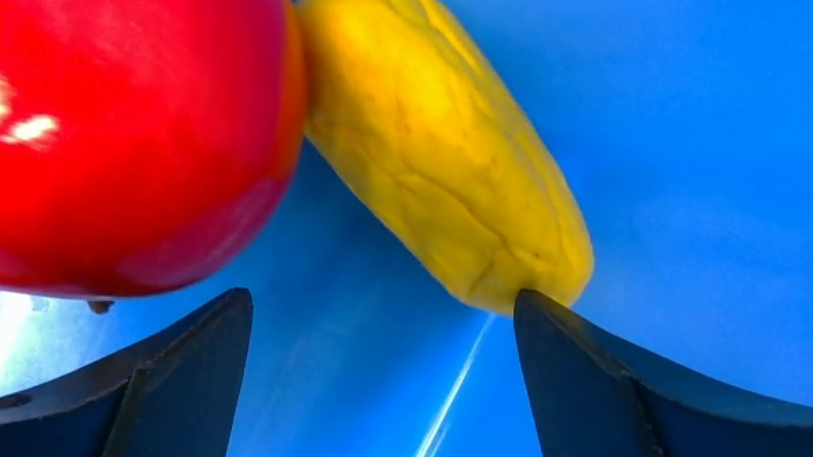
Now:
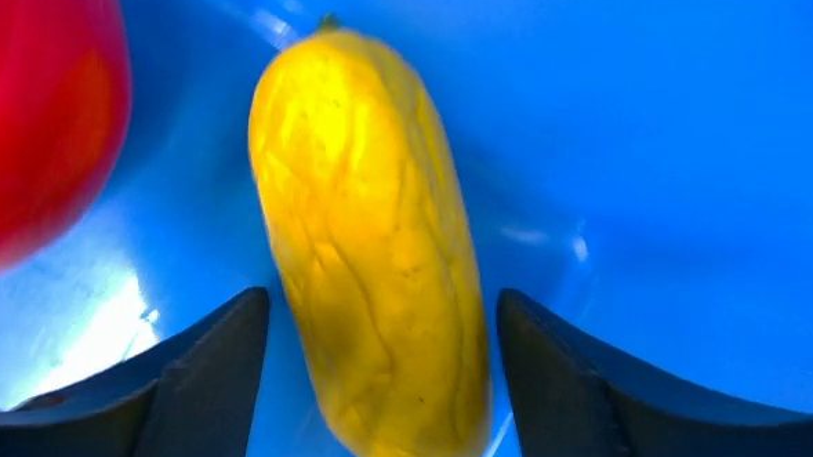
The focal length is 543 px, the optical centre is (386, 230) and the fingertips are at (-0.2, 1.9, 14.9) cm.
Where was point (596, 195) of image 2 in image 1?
[572, 120]
